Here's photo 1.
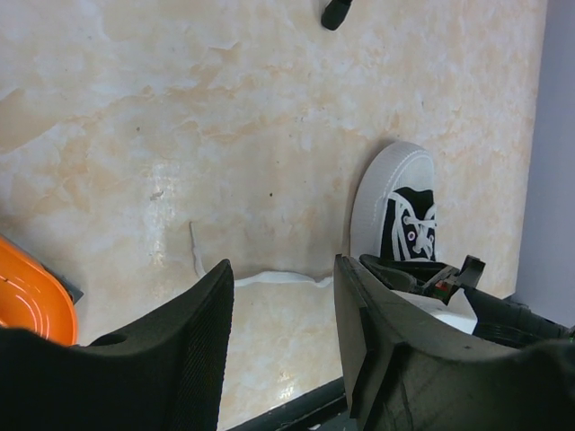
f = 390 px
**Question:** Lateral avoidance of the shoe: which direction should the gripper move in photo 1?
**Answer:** left

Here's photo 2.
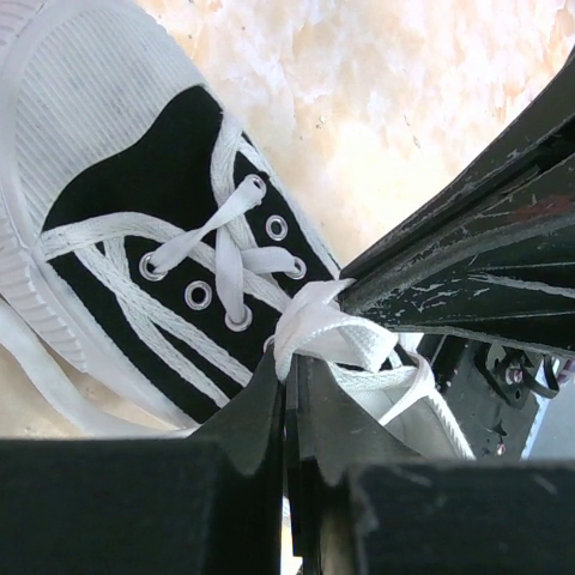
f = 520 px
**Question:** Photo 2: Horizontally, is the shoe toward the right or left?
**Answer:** left

